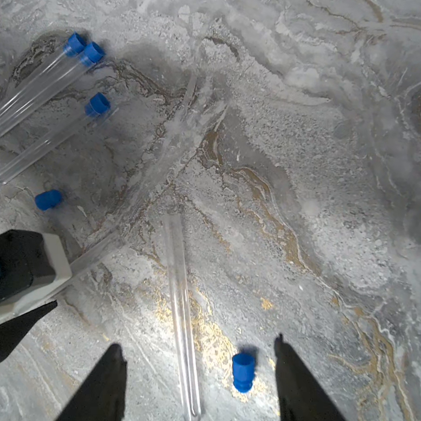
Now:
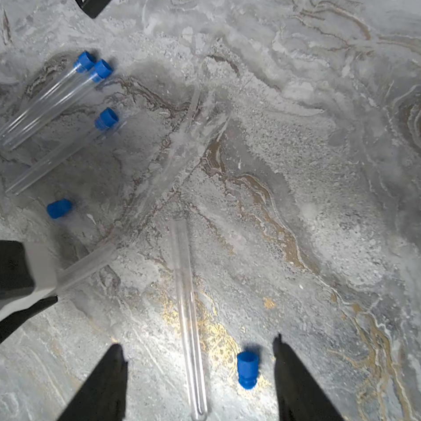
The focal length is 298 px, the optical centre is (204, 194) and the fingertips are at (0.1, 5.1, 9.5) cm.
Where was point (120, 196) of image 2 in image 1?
[111, 187]
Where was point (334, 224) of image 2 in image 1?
[337, 222]
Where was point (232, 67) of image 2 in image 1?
[232, 51]
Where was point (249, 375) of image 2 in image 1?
[244, 378]
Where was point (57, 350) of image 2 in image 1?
[47, 345]
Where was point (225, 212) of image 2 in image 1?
[222, 207]
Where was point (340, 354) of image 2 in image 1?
[340, 359]
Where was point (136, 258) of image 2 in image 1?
[128, 253]
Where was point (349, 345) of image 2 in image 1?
[350, 350]
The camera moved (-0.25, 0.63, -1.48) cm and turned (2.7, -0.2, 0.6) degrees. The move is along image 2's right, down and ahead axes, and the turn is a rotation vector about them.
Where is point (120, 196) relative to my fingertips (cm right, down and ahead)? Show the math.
In image 1: (111, 187)
Lens distortion: small
Corrected for the turn = (111, 187) rotated by (-2.7, 0.2, -0.6) degrees = (112, 202)
Disparity in x = 112 − 120 = -8 px, too small to triangulate
Estimated depth ≈ 29.1 cm
Right of the camera = (x − centre x) × depth / focal length = (120 − 204) × 29.1 / 298 = -8.2 cm
Down from the camera = (y − centre y) × depth / focal length = (196 − 194) × 29.1 / 298 = 0.2 cm
From the fingertips = (right, down, depth) − fingertips = (-8.2, 0.2, 29.1) − (0.1, 5.1, 9.5) = (-8.3, -4.9, 19.6) cm
If I closed now, would that point be between the fingertips? no
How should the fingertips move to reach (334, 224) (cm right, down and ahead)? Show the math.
In image 1: (337, 222)
Lens distortion: small
Corrected for the turn = (337, 222) rotated by (-2.7, 0.2, -0.6) degrees = (339, 235)
Disparity in y = 235 − 224 = 11 px
Pixels from centre = 235 − 194 = 41 px
Depth = (focal length × move down − pixels from centre × move ahead) / disparity = (298 × 0.63 − 41 × (-1.48)) / 11 = (187.74 − (-60.68)) / 11 = 248.42 / 11 = 22.6 cm
Right of the camera ≈ 9.9 cm
Down from the camera ≈ 2.1 cm
From the fingertips = (right, down, depth) − fingertips = (9.9, 2.1, 22.6) − (0.1, 5.1, 9.5) = (9.8, -3.0, 13.1) cm
If I closed now, would that point be between the fingertips? no
